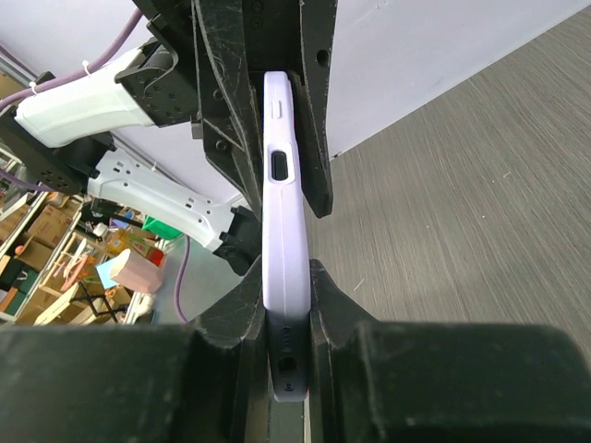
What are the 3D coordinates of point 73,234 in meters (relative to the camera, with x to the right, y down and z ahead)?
(-2.129, 0.132, 3.417)

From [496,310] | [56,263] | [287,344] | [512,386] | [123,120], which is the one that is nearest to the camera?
[512,386]

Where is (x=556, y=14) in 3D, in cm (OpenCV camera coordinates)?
(42.5, -33.9, 58.7)

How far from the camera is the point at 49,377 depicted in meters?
0.031

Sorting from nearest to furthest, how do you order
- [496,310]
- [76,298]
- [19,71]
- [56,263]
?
[496,310] → [19,71] → [76,298] → [56,263]

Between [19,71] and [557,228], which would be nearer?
[557,228]

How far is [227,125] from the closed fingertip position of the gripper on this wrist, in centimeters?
9.7

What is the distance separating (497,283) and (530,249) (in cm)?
5.2

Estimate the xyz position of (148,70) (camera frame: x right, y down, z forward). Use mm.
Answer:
(-120, -121, 289)

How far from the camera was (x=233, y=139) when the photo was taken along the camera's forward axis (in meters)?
0.198

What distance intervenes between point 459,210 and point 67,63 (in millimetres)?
751

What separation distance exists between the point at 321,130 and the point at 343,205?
472 mm

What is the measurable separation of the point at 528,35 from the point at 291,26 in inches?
24.55

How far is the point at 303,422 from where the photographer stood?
1.475 ft

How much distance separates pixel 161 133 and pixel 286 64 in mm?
684

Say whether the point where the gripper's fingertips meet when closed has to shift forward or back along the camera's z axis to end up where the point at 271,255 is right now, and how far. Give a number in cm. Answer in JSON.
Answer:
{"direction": "back", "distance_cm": 5.8}

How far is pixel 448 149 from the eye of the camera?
55.8 cm

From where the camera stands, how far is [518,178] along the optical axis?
45.2cm

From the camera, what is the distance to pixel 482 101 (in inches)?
22.49

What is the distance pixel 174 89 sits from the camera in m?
0.290

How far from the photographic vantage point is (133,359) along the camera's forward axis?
3.2 cm

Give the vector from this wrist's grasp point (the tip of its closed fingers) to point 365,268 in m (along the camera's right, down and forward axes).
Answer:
(0.103, 0.051, 0.381)

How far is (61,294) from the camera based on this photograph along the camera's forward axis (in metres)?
2.878

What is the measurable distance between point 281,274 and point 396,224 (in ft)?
1.556

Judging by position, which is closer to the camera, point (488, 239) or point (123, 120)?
point (123, 120)

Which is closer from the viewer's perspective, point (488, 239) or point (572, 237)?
point (572, 237)

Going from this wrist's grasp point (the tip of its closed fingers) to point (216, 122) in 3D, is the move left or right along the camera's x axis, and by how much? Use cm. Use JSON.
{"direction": "left", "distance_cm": 4.3}
